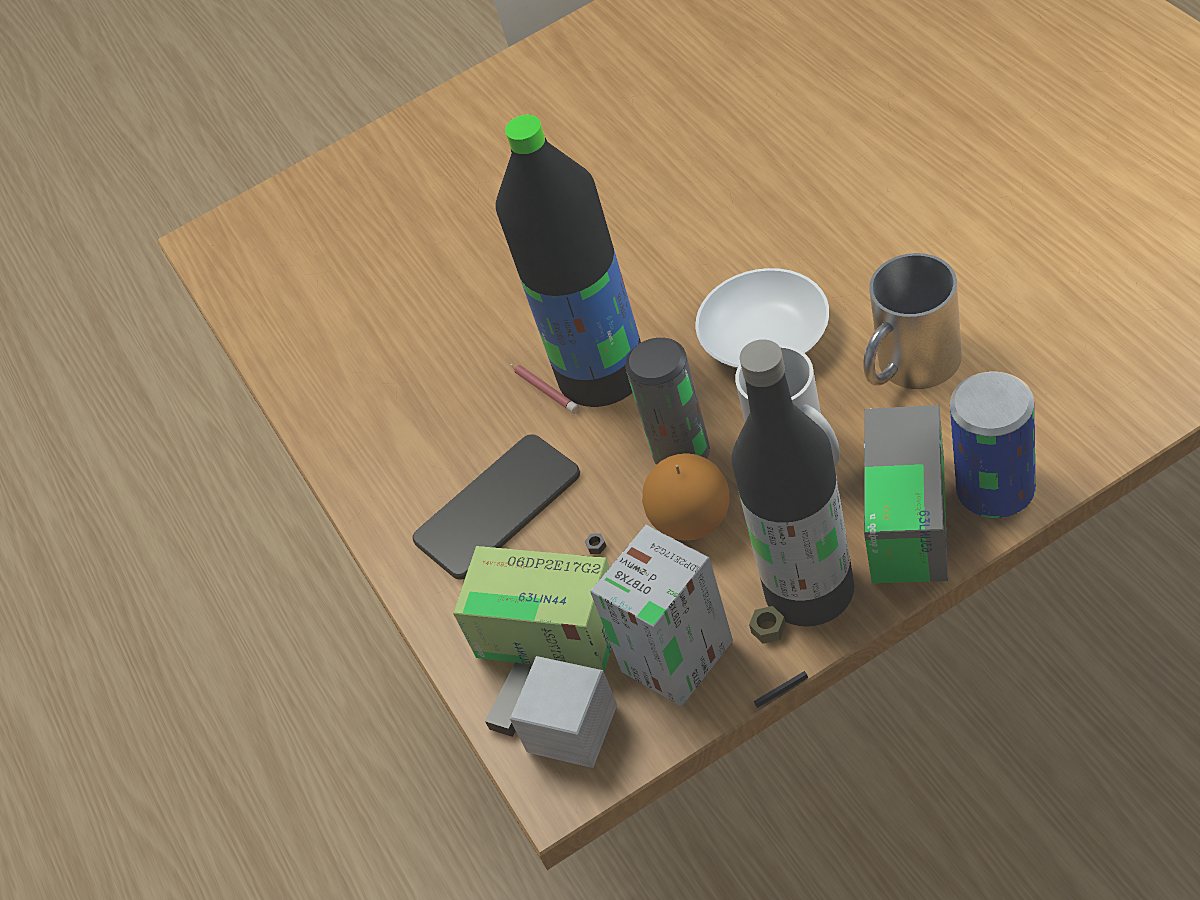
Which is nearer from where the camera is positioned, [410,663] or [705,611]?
[705,611]

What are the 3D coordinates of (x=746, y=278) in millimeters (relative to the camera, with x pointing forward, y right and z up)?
(1618, 141, 165)

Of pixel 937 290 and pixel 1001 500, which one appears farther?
pixel 937 290

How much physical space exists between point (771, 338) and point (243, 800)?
4.187 feet

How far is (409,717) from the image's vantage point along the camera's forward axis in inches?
98.36

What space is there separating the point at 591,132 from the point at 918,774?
1.000 meters

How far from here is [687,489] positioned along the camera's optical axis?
1.423 m

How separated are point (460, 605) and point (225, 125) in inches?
91.68

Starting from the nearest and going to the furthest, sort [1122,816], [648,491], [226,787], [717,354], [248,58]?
1. [648,491]
2. [717,354]
3. [1122,816]
4. [226,787]
5. [248,58]

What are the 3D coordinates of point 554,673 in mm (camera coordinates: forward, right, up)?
(1348, -36, -179)

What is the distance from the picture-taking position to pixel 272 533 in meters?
2.774

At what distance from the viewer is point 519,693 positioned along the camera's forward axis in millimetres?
1397

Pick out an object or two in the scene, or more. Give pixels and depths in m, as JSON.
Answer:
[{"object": "box", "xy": [533, 607], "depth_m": 1.375}, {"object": "mug", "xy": [914, 337], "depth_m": 1.468}]

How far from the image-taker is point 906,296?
1.531 metres

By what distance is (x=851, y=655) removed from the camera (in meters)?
1.372

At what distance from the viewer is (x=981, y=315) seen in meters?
1.560

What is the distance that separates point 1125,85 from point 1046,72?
0.082 m

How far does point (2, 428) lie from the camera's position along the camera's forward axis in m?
3.063
